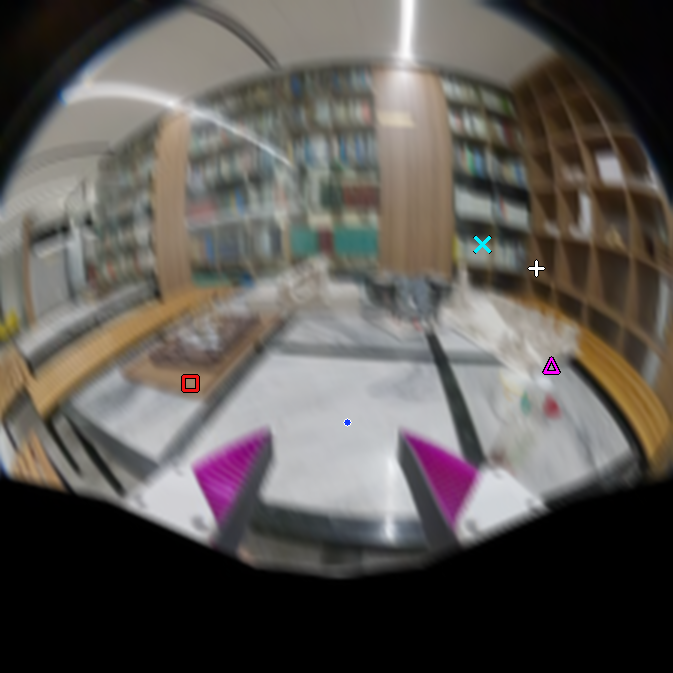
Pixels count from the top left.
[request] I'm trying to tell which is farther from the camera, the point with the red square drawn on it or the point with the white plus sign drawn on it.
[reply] The point with the white plus sign drawn on it.
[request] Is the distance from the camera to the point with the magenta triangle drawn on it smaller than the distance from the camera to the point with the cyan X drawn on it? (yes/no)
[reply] Yes.
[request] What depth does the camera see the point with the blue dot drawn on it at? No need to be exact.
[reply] 0.5 meters.
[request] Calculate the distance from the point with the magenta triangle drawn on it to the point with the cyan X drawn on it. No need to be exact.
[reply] 2.0 meters.
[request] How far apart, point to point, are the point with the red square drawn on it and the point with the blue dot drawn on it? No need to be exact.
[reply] 0.5 meters.
